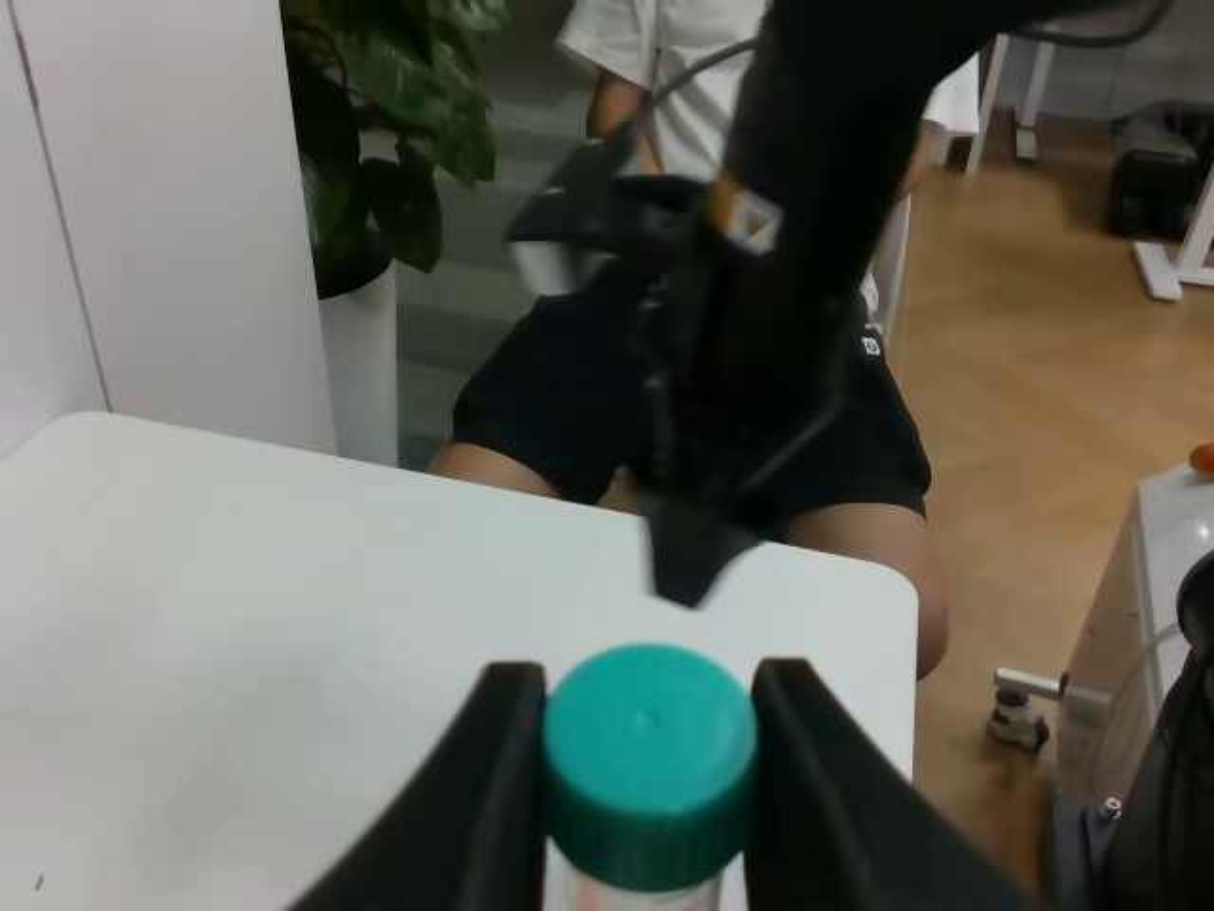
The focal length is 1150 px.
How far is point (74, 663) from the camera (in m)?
0.589
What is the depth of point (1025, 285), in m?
2.663
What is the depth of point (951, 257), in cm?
276.9
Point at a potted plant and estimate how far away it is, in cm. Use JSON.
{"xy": [386, 67], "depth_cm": 116.3}
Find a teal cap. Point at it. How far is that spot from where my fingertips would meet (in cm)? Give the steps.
Where the fingertips would meet: at (649, 742), depth ≈ 12.4 cm
Teal cap: at (651, 735), depth ≈ 10.4 cm
Ahead = object depth - fingertip depth = 10.4 - 12.4 = -2.0 cm
Right of the fingertips ≈ 0.0 cm
Down from the fingertips ≈ -0.5 cm
Straight-line distance = sqrt(ahead^2 + right^2 + down^2) = sqrt((-2.0)^2 + 0.0^2 + (-0.5)^2) = 2.1 cm
